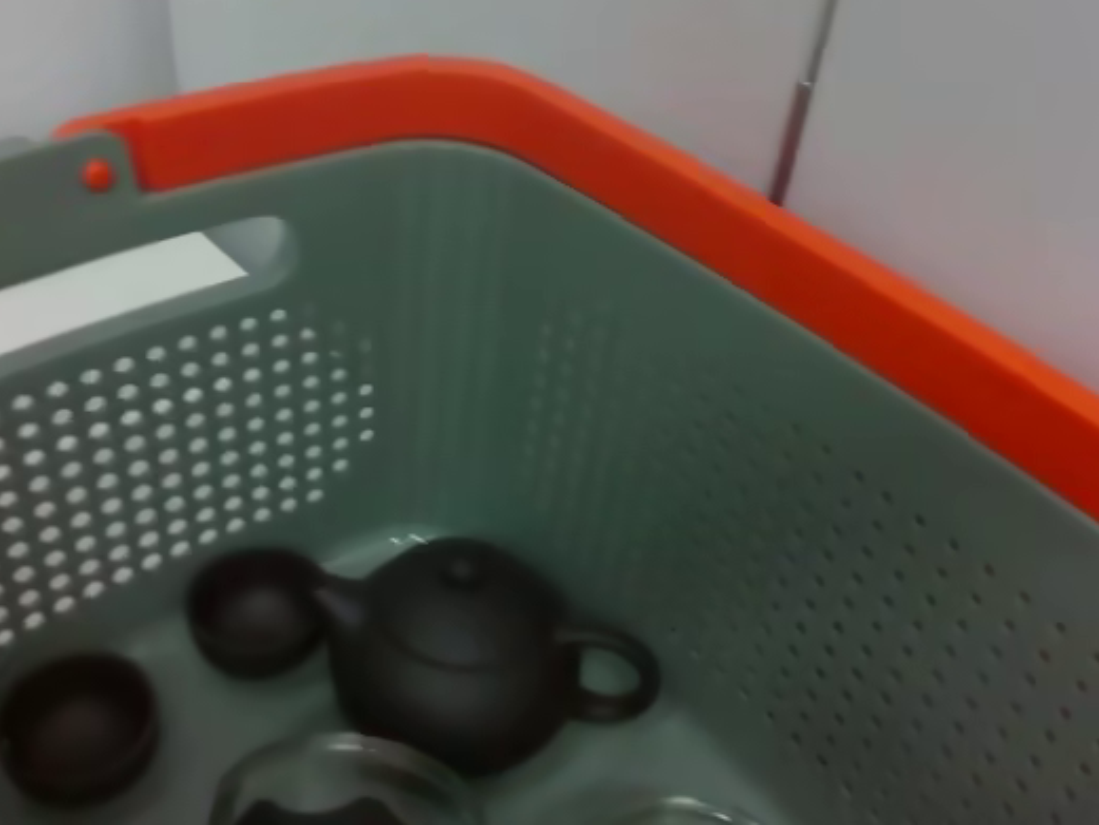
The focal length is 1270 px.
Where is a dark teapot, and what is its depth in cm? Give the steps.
Position in the image: (456, 644)
Opposite edges: (445, 540), (525, 756)
Size in the image = √((525 − 445)² + (756 − 540)²) = 230 px
Real size ≈ 7.1 cm
Depth = focal length × real size ÷ size in the image = 1270 × 7.1 ÷ 230 = 39.2 cm
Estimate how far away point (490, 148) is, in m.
0.405
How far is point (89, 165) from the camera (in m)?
0.350
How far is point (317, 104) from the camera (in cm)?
38.3
